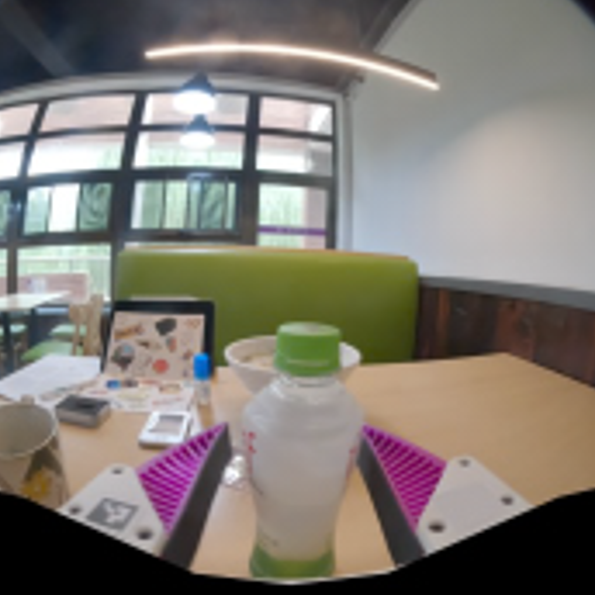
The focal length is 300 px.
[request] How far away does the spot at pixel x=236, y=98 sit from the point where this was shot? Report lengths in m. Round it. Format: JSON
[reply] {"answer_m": 2.9}
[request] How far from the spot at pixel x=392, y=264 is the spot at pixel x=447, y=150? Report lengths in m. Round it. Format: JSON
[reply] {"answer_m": 0.8}
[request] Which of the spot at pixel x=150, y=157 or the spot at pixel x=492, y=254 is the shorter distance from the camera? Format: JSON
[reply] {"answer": "spot at pixel x=492, y=254"}
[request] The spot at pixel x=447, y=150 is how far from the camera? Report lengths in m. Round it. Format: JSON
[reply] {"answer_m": 1.4}
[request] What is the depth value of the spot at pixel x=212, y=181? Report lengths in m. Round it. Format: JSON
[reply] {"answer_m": 2.9}
